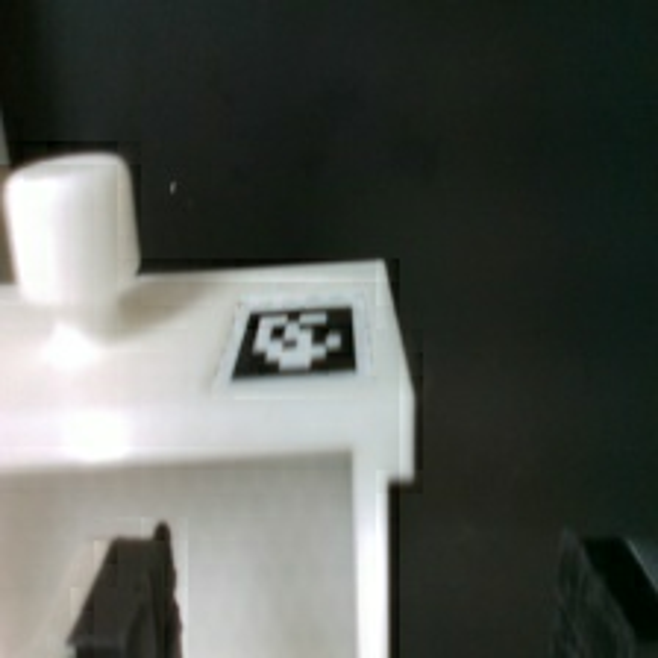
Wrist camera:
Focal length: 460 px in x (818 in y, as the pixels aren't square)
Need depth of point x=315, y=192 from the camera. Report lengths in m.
0.146

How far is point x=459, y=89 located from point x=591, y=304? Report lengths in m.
0.062

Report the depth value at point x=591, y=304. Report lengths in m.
0.154

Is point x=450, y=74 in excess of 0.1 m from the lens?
yes

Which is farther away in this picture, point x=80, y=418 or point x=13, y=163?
point x=13, y=163

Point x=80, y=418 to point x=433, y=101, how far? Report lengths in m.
0.107

